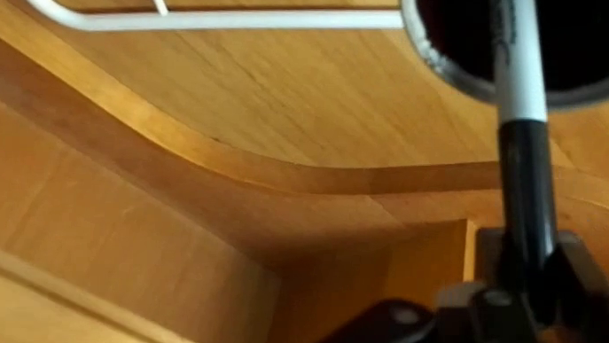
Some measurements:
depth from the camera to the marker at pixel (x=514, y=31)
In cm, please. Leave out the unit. 15.7
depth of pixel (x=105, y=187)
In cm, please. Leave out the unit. 34.9
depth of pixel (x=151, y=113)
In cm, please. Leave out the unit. 33.1
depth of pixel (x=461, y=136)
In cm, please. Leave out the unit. 30.8
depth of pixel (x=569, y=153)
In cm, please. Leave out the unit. 30.1
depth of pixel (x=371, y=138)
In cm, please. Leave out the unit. 32.3
